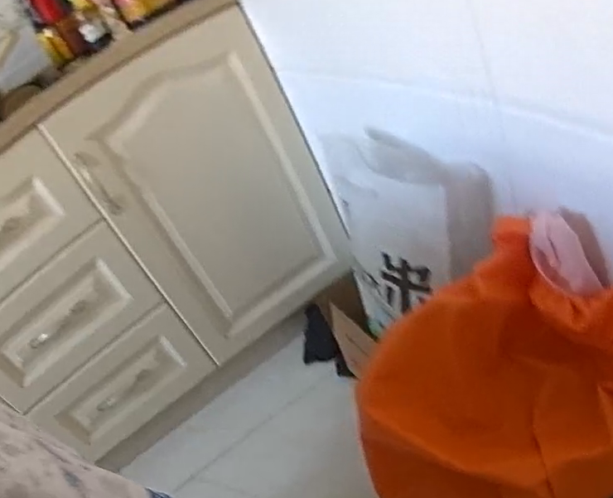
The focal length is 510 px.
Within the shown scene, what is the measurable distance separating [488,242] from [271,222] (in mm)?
533

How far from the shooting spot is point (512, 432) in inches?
19.58

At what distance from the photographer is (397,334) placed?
570 mm

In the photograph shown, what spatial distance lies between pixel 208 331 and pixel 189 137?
1.391ft

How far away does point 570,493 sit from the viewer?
41.0cm

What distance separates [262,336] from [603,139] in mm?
910

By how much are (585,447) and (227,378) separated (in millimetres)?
898

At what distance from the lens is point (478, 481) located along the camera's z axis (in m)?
0.470

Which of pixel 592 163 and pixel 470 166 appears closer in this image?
pixel 592 163

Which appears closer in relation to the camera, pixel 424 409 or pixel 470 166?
pixel 424 409

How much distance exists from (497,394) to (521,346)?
2.35 inches

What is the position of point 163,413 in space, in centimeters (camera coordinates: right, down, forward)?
(-33.5, 37.4, 111.4)

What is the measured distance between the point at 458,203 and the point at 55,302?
73.4cm

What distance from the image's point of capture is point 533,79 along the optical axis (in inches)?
17.91

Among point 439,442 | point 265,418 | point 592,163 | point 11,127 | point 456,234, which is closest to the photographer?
point 592,163

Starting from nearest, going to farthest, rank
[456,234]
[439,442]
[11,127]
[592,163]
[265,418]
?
[592,163]
[439,442]
[456,234]
[11,127]
[265,418]

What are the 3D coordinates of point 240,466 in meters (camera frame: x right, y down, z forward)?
(-0.140, 0.452, 1.001)

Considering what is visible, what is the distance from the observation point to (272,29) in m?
0.849

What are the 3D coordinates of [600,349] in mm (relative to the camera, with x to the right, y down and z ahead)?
(300, 86, 453)

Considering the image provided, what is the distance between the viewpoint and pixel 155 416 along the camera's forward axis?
1.098 metres

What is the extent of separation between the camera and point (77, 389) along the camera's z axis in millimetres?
975

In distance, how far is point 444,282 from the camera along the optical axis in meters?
0.660

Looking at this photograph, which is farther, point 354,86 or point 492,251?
point 354,86
